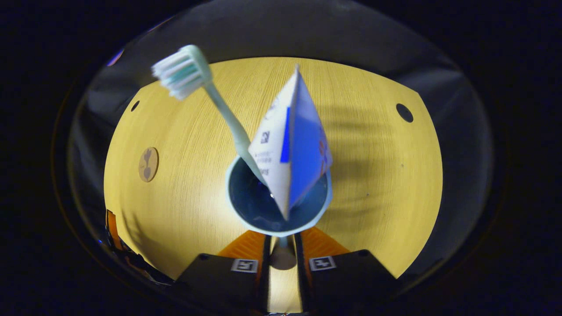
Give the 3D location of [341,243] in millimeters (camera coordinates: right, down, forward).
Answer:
(90, 133, 157)

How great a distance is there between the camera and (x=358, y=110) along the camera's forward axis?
0.661ft

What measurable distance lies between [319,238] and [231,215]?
12.7cm

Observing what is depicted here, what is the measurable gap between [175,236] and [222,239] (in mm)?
107

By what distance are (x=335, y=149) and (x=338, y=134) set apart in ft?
0.088

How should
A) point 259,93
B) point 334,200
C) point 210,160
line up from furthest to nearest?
point 259,93, point 210,160, point 334,200

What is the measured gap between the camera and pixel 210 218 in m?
0.174

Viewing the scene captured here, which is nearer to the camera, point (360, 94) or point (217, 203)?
point (217, 203)

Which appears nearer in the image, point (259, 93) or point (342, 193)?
point (342, 193)

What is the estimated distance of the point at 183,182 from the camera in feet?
0.611

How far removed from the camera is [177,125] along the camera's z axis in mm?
211

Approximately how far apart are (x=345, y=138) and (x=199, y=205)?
24.8 cm

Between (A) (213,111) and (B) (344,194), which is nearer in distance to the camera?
(B) (344,194)

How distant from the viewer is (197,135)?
0.668ft

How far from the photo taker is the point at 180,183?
186 millimetres

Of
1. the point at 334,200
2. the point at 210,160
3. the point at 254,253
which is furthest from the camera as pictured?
the point at 210,160

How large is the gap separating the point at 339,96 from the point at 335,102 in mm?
22

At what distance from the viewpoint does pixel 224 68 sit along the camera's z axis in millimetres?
245

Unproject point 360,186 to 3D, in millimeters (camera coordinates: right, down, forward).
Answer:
(115, 39, 174)

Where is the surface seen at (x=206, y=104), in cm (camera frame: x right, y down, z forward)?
(-13.9, -12.5, 21.8)

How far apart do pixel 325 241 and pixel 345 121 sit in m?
0.192

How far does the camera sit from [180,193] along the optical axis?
0.183 meters

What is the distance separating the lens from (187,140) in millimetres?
202
